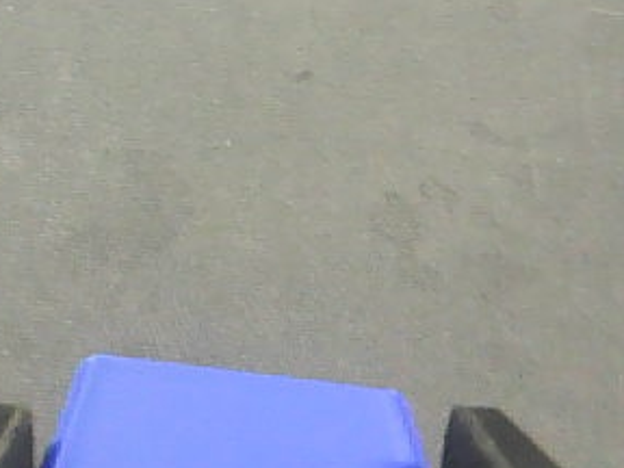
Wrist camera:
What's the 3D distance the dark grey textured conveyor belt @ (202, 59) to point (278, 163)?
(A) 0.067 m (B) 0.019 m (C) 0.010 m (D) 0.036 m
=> (A) 0.067 m
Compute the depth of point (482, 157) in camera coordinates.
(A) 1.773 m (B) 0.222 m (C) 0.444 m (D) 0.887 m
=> (C) 0.444 m
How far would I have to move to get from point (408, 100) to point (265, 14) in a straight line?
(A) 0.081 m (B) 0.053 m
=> (A) 0.081 m
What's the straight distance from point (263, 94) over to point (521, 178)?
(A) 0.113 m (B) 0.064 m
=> (A) 0.113 m
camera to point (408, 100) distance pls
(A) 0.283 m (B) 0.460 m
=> (B) 0.460 m
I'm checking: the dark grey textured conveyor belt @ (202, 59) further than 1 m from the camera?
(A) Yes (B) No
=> (B) No
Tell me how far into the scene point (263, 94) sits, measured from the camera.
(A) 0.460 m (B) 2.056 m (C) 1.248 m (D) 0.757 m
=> (A) 0.460 m
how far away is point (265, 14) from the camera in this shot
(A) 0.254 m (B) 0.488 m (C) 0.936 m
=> (B) 0.488 m
